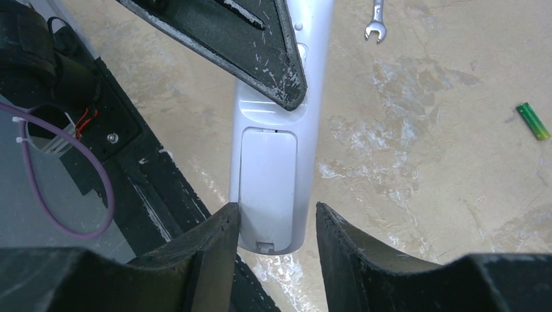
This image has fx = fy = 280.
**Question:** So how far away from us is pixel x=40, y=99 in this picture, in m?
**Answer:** 0.304 m

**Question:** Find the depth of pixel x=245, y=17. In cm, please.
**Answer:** 11.7 cm

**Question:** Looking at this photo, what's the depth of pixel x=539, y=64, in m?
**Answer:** 0.307 m

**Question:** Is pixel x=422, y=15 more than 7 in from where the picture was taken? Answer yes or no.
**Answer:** yes

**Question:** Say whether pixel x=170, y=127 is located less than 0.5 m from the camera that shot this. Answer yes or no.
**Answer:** yes

